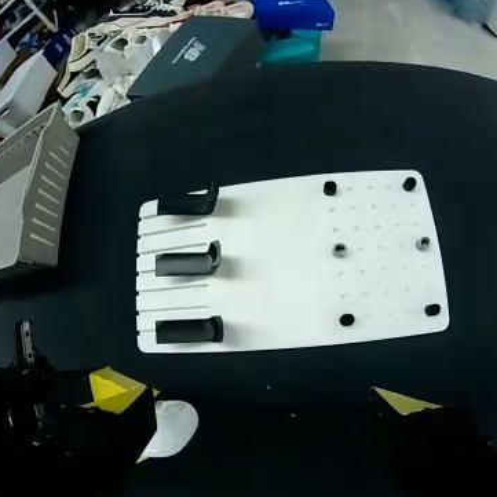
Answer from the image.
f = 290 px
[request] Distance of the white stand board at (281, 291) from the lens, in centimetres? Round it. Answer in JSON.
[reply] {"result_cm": 25}
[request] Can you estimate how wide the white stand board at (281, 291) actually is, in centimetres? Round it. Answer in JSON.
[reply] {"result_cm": 16}
